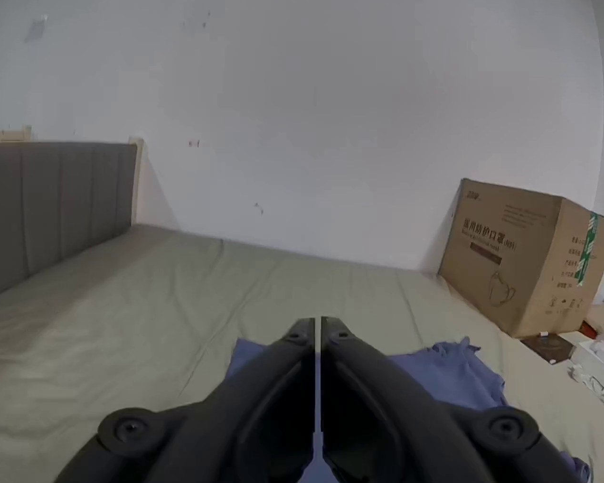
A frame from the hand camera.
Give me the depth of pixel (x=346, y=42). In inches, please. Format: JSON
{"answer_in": 37}

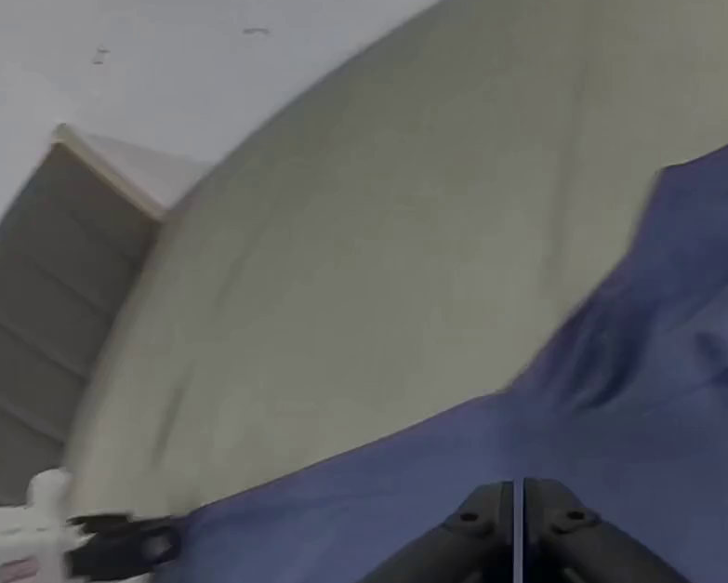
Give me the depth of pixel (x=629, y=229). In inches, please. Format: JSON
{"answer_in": 12}

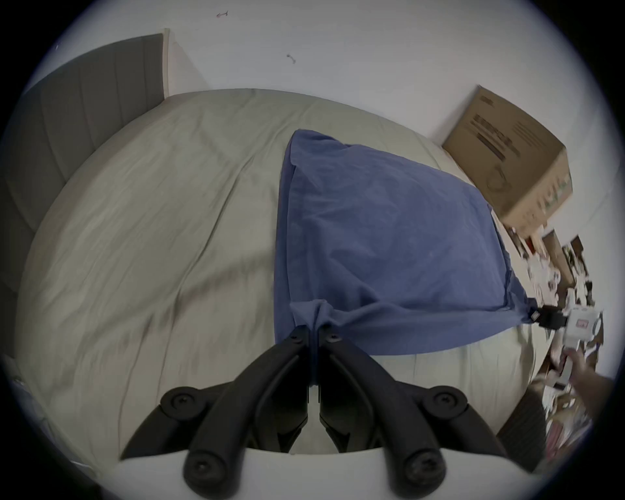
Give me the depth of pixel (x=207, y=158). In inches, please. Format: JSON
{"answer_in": 10}

